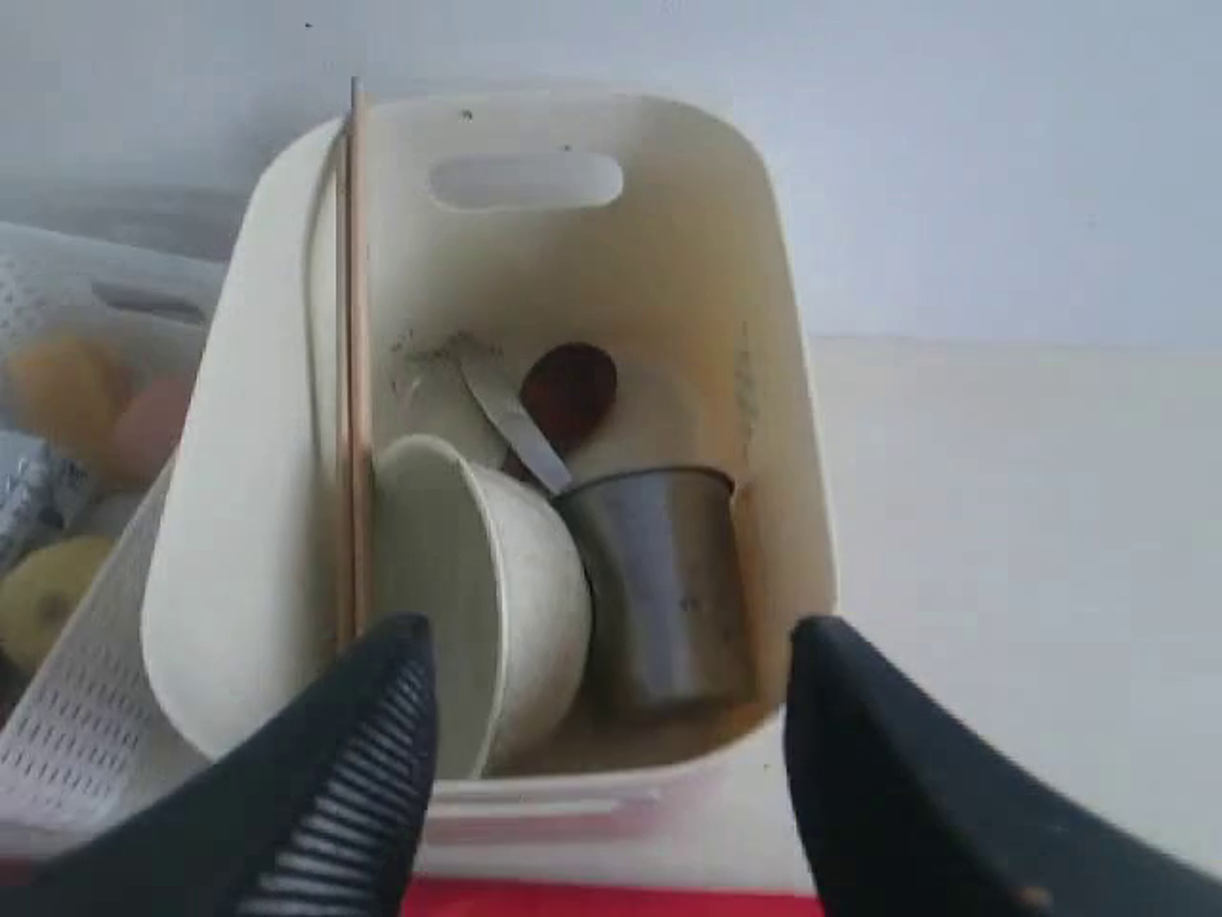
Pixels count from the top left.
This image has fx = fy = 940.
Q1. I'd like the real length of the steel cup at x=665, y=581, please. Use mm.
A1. Around 83 mm.

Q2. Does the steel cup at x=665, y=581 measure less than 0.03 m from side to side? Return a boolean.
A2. False

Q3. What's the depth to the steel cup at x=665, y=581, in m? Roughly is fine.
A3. Around 0.32 m.

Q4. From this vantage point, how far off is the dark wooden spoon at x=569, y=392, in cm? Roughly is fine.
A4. Around 41 cm.

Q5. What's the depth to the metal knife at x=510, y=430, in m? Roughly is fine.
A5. Around 0.42 m.

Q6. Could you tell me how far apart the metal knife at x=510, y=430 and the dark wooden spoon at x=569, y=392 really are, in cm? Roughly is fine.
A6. Around 3 cm.

